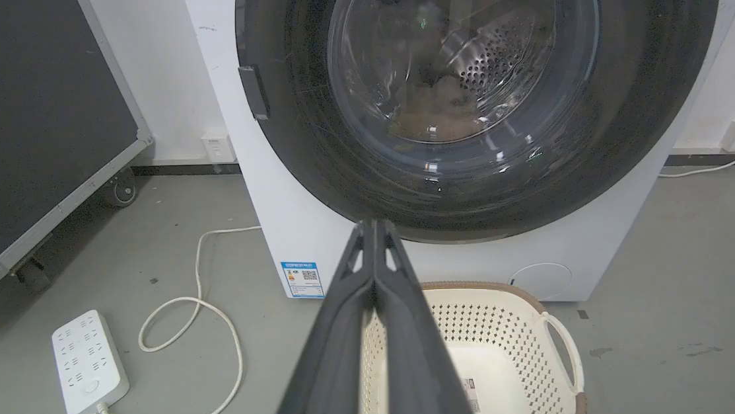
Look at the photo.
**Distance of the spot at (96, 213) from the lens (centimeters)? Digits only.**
108.6

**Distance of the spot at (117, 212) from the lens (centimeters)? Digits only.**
108.0

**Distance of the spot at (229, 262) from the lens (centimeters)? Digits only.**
83.5

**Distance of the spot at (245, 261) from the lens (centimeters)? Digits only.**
83.2

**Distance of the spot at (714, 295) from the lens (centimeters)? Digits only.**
62.1

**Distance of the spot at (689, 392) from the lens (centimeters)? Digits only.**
49.1

